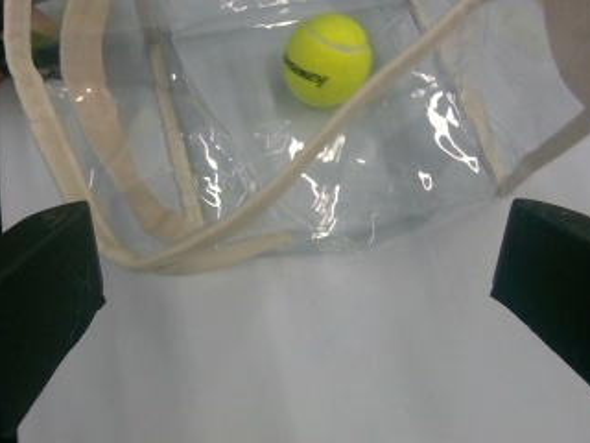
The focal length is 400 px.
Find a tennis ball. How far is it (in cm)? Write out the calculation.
Pixel: (327, 58)
Edge pixels: (283, 59), (371, 59)
Span in the image = 371 − 283 = 88 px
Actual span ≈ 6.6 cm
Depth = focal length × actual span / span in the image = 400 × 6.6 / 88 = 30.0 cm
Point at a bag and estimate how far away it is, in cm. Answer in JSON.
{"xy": [224, 174], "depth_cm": 31.7}
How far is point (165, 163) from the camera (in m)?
0.318
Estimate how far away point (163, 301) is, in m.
0.286
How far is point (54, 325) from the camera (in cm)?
7.1
